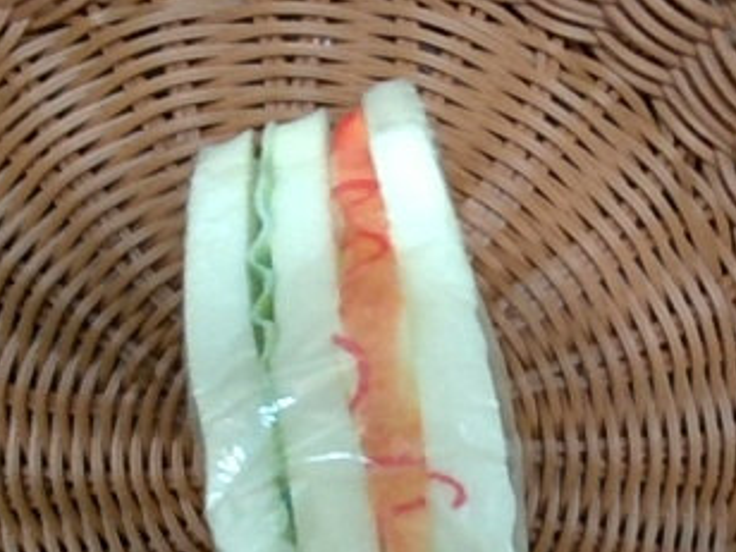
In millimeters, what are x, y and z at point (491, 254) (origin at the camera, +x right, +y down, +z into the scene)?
(28, -5, 211)

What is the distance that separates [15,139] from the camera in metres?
0.21

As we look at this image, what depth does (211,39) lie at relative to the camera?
21.2 centimetres

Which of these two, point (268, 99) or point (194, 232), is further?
point (268, 99)

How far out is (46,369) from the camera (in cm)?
21.9

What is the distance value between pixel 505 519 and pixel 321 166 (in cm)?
6.7

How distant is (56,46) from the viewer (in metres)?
0.21

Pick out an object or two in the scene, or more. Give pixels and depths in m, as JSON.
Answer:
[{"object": "sandwich", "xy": [362, 493], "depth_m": 0.136}]

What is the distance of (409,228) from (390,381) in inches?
1.03

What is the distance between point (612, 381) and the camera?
0.690ft

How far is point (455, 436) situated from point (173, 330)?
102 millimetres

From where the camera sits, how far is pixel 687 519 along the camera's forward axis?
0.21 metres

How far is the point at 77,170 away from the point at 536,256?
0.343ft

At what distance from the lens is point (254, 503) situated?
139 mm

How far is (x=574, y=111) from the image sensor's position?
0.21 meters

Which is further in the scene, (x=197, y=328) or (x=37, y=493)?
(x=37, y=493)

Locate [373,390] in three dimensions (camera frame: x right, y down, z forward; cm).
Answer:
(0.1, 1.8, 14.1)
